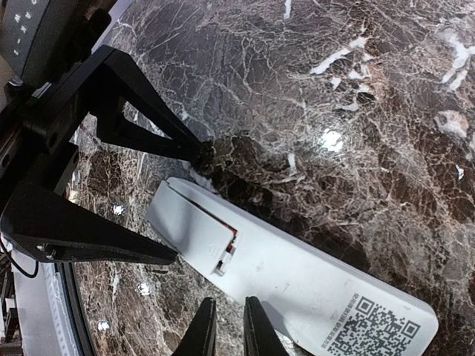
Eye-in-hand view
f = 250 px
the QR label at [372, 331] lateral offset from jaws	0.049 m to the right.
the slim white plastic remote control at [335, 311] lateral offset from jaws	0.037 m to the right.
